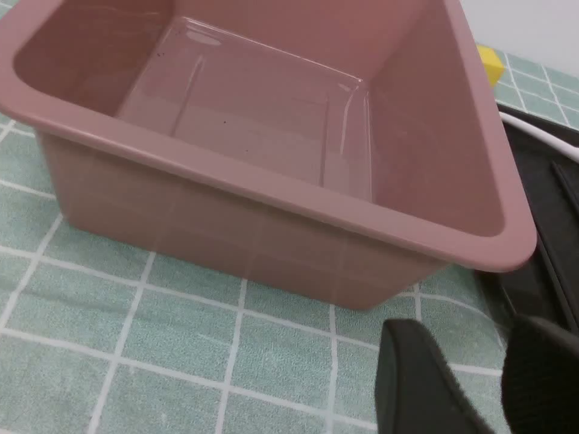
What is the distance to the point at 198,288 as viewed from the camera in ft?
0.856

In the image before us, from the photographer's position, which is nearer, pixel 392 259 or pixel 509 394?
pixel 509 394

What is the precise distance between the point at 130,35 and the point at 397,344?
304 mm

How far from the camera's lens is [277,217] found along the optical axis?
221 mm

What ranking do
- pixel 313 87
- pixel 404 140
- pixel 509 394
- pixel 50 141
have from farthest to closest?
pixel 313 87 → pixel 404 140 → pixel 50 141 → pixel 509 394

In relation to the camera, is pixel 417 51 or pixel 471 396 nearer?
pixel 471 396

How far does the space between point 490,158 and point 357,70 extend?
0.226m

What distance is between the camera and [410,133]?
13.65 inches

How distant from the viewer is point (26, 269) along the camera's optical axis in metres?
0.235

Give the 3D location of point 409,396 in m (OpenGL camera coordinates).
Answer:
(0.019, -0.029, -0.088)

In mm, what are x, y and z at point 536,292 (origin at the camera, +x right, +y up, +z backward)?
(149, -46, -342)

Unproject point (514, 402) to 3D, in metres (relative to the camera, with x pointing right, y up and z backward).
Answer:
(0.045, -0.037, -0.112)

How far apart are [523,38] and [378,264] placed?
0.495 m

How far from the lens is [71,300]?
23.2 cm

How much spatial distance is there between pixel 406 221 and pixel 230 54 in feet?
0.868

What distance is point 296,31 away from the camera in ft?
1.457

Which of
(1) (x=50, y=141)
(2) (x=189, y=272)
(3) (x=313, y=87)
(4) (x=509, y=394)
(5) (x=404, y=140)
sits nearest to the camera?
(4) (x=509, y=394)

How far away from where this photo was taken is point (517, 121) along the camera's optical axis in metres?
0.472

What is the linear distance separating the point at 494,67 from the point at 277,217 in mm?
354

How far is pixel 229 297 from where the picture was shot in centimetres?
26.4

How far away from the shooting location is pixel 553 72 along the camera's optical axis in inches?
25.15

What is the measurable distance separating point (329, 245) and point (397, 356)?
0.135 meters

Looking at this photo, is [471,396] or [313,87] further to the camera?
[313,87]
